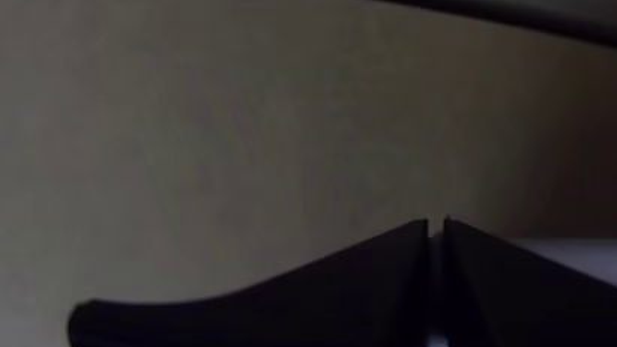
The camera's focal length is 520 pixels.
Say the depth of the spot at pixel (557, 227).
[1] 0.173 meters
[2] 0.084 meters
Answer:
1
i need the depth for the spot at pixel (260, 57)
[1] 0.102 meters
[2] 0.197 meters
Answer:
2
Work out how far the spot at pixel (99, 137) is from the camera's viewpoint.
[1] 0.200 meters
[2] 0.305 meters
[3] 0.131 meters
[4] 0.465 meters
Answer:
1
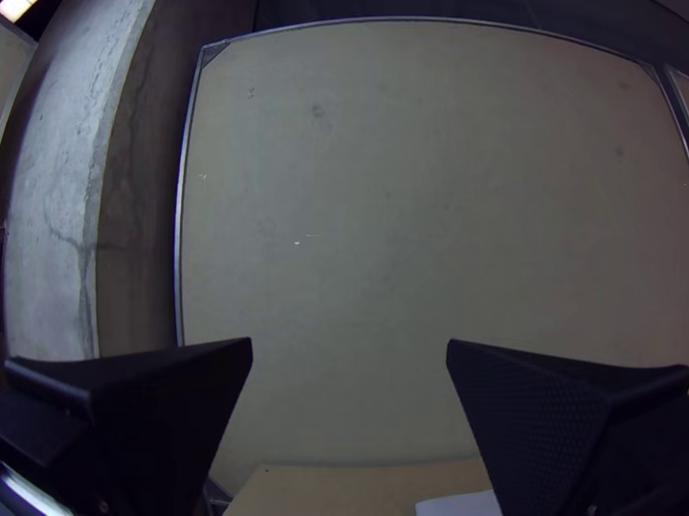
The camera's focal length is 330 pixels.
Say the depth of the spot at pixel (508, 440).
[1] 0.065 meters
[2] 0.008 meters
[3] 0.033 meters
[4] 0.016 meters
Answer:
1
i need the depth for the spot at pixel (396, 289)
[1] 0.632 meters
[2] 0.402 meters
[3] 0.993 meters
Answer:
1
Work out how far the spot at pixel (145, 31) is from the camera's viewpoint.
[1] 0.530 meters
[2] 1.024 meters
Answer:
1
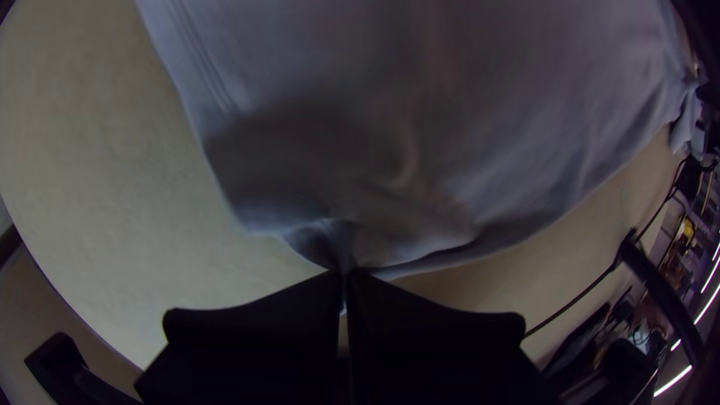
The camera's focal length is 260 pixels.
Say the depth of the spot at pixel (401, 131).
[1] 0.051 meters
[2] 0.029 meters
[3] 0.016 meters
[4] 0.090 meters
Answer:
4
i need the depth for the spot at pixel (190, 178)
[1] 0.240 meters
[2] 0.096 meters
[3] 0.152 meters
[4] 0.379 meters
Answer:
2
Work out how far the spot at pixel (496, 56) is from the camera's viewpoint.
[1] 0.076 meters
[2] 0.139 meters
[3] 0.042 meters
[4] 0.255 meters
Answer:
1
